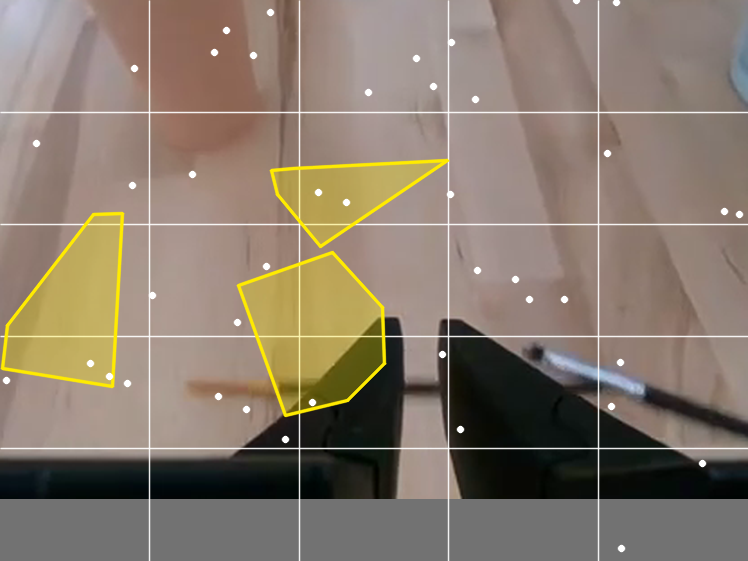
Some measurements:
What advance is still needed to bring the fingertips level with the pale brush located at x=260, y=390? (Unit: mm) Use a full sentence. Moving straight along its axis, the tool tip reaches the level of the pale brush located at x=260, y=390 after 111 millimeters.
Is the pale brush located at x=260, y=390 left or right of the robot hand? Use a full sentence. Relative to the end effector, the pale brush located at x=260, y=390 falls on the left.
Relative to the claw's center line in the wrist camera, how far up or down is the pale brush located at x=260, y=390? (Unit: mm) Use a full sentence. For the arm to point straight at the pale brush located at x=260, y=390, its up/down shift in the gripper's own frame is 82 millimeters down.
